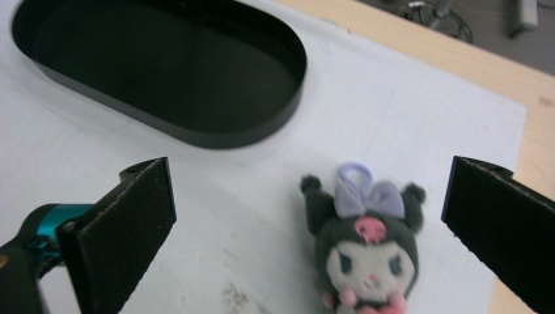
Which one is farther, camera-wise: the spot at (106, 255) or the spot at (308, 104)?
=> The spot at (308, 104) is further away.
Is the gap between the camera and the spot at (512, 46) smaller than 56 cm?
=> no
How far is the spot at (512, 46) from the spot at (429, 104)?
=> I'd say 137.0 cm.
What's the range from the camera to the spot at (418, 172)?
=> Depth: 24.8 cm.
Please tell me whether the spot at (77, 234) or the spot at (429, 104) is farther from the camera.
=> Looks like the spot at (429, 104).
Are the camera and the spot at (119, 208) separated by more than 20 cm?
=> no
